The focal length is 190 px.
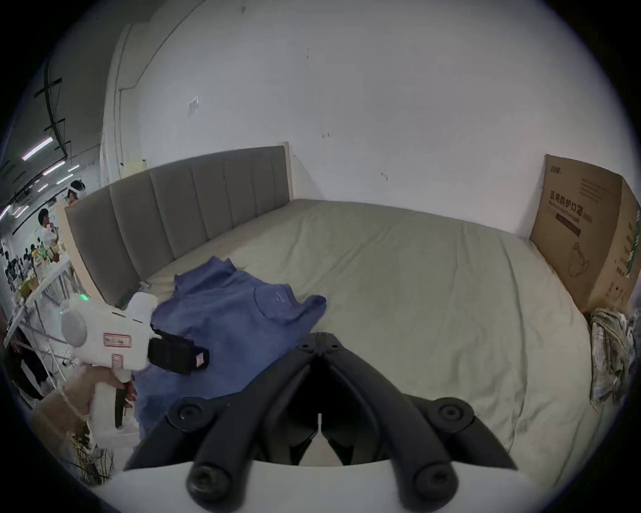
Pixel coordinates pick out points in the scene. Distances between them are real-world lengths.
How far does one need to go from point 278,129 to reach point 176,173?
2.468 feet

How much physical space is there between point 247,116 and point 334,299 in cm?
136.8

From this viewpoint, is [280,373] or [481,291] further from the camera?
[481,291]

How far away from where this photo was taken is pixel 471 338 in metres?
0.259

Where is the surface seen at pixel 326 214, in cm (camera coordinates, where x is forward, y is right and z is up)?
(85.3, 2.7, 19.2)

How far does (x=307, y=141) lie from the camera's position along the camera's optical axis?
980 mm

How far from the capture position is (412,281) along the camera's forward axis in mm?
418

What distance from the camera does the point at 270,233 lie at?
711 mm

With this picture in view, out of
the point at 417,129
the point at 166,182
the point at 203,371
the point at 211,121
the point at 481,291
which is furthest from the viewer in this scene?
the point at 211,121

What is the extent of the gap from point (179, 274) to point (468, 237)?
41.63 inches

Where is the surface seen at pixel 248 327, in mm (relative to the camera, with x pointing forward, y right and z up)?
(312, -130, -128)

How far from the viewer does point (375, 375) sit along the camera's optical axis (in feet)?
0.219

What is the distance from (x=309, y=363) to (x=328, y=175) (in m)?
1.093

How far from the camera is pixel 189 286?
416 millimetres

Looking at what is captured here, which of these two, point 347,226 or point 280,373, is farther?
point 347,226

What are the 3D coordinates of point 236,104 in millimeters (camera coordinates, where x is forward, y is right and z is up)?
(1003, -613, 1116)

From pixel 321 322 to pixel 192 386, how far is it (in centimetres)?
25.6

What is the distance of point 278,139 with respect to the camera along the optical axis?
104.2cm

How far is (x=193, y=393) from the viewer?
0.199m

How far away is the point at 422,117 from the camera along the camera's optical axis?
66.0cm

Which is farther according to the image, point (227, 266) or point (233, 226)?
point (233, 226)

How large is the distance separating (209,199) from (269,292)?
55.5 cm

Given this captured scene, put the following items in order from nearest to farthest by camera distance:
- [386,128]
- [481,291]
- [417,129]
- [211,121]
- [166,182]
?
[481,291], [166,182], [417,129], [386,128], [211,121]
